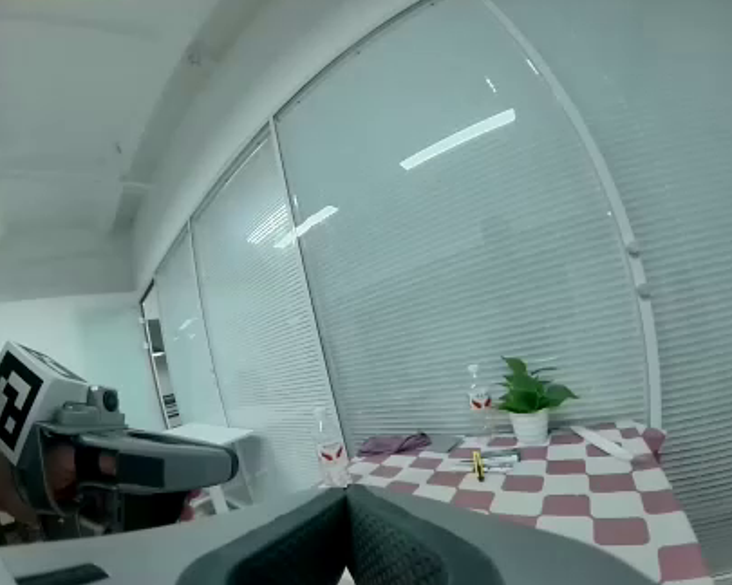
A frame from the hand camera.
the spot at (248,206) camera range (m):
1.5
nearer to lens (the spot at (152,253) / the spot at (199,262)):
spot at (199,262)
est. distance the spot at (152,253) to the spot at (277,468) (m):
2.6
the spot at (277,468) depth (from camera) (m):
1.3
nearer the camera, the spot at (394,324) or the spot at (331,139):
spot at (394,324)
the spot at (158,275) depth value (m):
2.5
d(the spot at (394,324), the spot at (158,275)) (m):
2.8
